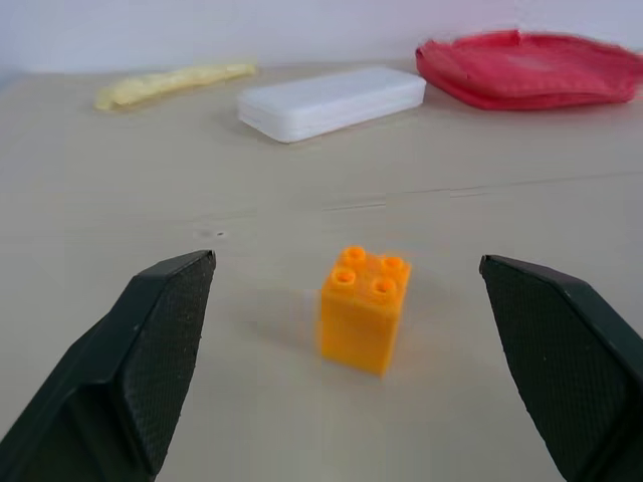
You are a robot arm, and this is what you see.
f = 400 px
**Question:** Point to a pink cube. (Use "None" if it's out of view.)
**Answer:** None

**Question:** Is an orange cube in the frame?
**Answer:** yes

